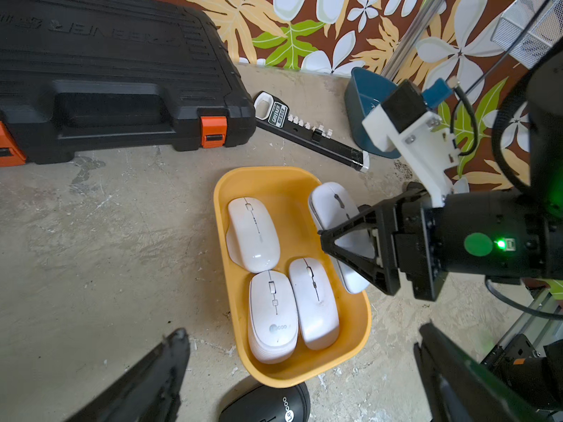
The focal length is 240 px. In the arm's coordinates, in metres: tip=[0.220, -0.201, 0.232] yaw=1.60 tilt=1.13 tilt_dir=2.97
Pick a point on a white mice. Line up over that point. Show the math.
White mice: at (253, 247)
Where the gripper would land: (242, 366)
Offset right in the image ~ 0.000 m
Offset up in the image ~ 0.125 m
Image right, in the arm's axes = (cos(yaw), sin(yaw)) = (cos(1.60), sin(1.60)) = (-0.029, 1.000)
Image up, in the arm's axes = (-sin(yaw), cos(yaw)) = (-1.000, -0.029)
Move = offset right * image right + offset up * image up = 0.000 * (-0.029, 1.000) + 0.125 * (-1.000, -0.029) = (-0.125, -0.004) m
Goal = tip + move = (0.220, -0.201) + (-0.125, -0.004) = (0.095, -0.205) m
Length of the move = sqrt((-0.125)**2 + (-0.004)**2) = 0.125 m
Already lined up (within 0.02 m)? 0.125 >= 0.02, so no
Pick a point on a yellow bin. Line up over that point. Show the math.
Yellow bin: at (281, 186)
Where the gripper would land: (242, 366)
Offset right in the image ~ 0.030 m
Offset up in the image ~ 0.230 m
Image right, in the arm's axes = (cos(yaw), sin(yaw)) = (cos(1.60), sin(1.60)) = (-0.029, 1.000)
Image up, in the arm's axes = (-sin(yaw), cos(yaw)) = (-1.000, -0.029)
Move = offset right * image right + offset up * image up = 0.030 * (-0.029, 1.000) + 0.230 * (-1.000, -0.029) = (-0.231, 0.023) m
Goal = tip + move = (0.220, -0.201) + (-0.231, 0.023) = (-0.011, -0.178) m
Length of the move = sqrt((-0.231)**2 + 0.023**2) = 0.232 m
Already lined up (within 0.02 m)? 0.232 >= 0.02, so no
